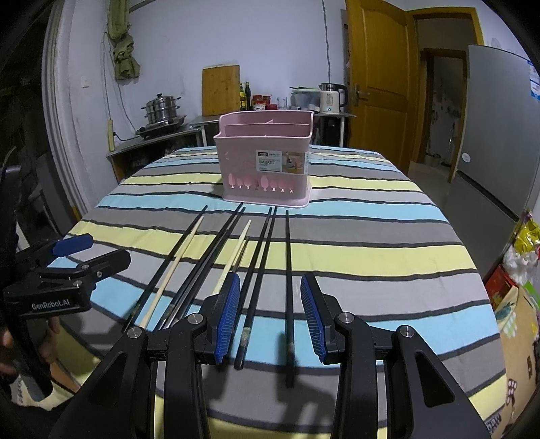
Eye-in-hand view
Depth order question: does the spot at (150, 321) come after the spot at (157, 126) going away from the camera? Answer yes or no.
No.
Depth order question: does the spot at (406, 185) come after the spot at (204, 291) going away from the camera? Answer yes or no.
Yes.
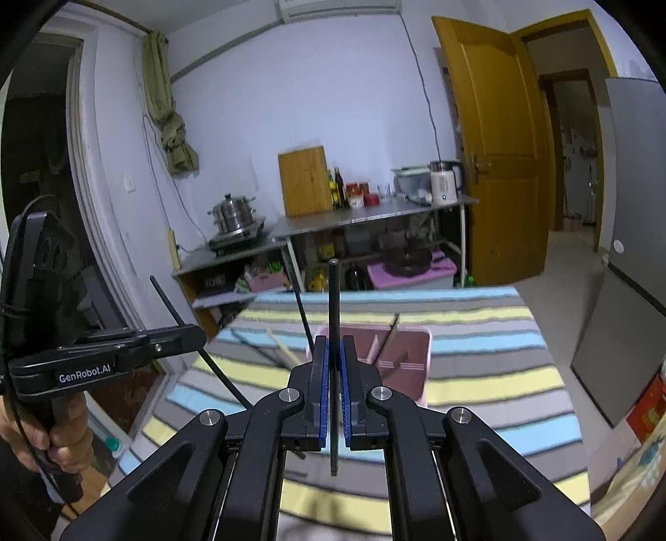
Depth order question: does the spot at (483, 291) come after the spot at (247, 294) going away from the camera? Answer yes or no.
No.
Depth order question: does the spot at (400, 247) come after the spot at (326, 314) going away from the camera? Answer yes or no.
Yes.
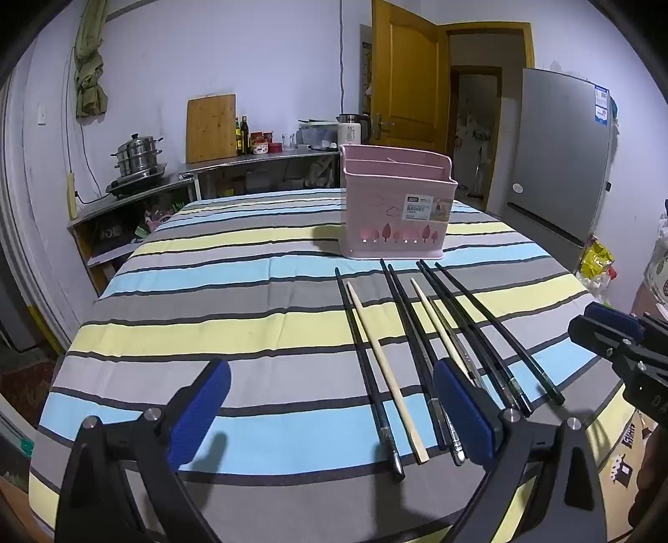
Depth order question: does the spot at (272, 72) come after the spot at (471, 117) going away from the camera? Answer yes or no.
No.
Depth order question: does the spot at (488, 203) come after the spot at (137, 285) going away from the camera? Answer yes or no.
Yes.
